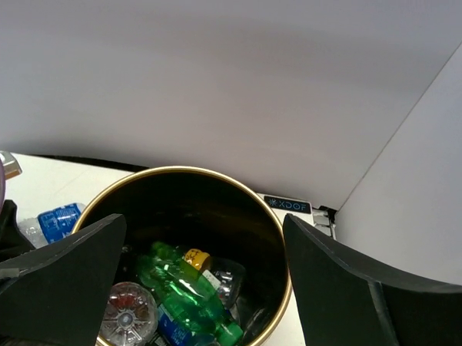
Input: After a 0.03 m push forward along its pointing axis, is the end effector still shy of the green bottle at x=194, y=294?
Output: yes
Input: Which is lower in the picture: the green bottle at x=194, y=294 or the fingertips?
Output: the green bottle at x=194, y=294
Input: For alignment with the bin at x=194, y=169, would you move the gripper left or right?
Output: left
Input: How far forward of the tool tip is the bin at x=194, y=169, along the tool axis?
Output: approximately 0.172 m
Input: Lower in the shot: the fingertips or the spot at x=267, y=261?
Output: the spot at x=267, y=261
